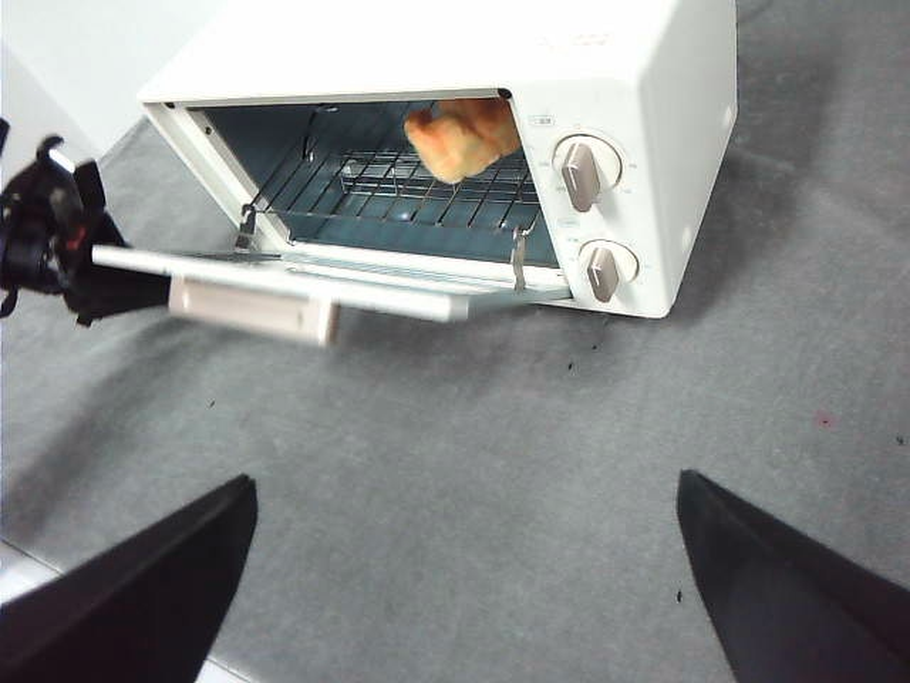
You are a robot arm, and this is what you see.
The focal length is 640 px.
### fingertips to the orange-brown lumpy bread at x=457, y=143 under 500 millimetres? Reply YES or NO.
YES

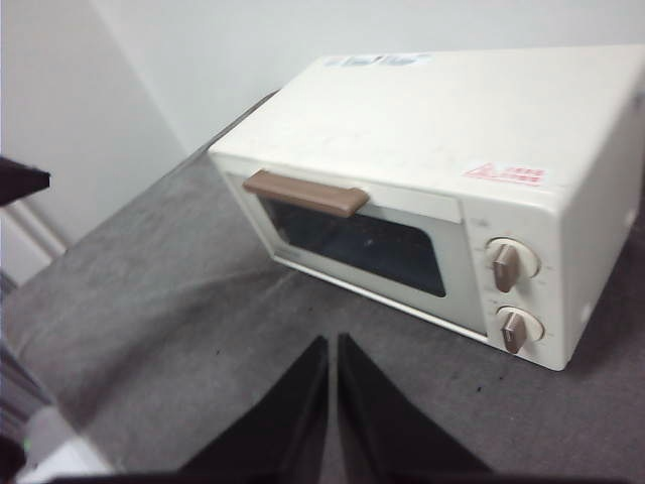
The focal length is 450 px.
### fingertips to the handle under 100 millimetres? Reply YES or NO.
NO

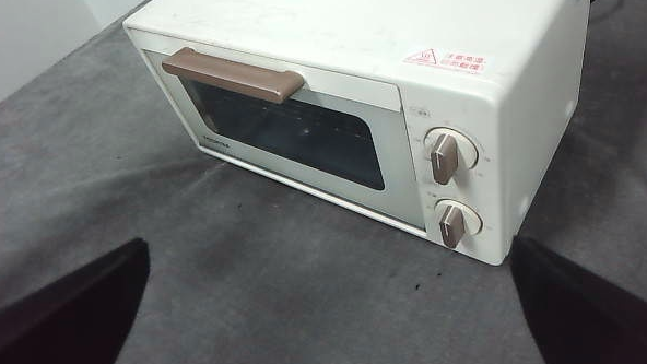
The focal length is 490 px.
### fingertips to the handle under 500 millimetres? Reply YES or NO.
YES

